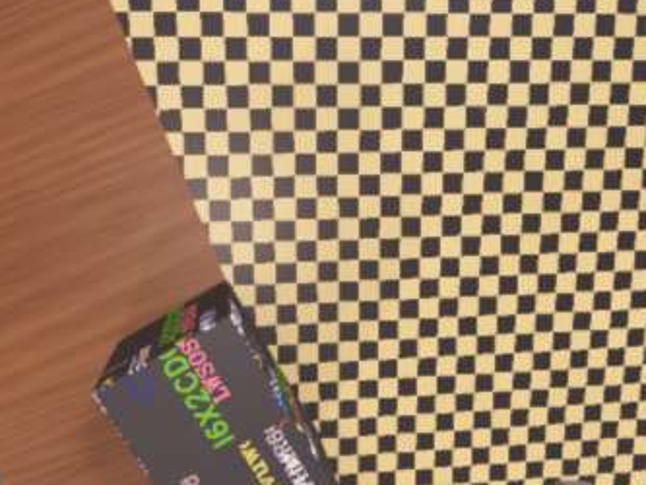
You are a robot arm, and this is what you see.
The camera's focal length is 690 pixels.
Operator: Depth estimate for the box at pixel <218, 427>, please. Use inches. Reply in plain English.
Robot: Relative to the camera, the box at pixel <218, 427> sits at a depth of 9.2 in.
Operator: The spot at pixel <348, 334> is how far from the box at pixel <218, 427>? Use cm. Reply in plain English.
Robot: Going straight from the box at pixel <218, 427> to the spot at pixel <348, 334> covers 9.3 cm.
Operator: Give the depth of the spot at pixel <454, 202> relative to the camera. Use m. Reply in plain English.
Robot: Along the camera's viewing axis, the spot at pixel <454, 202> is 0.310 m out.
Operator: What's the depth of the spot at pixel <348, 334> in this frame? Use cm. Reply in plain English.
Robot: From the lens, the spot at pixel <348, 334> is about 30.9 cm away.
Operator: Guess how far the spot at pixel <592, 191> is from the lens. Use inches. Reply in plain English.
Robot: Looking through the camera, the spot at pixel <592, 191> is about 12.6 in away.
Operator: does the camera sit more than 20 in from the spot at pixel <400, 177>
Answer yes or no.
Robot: No.
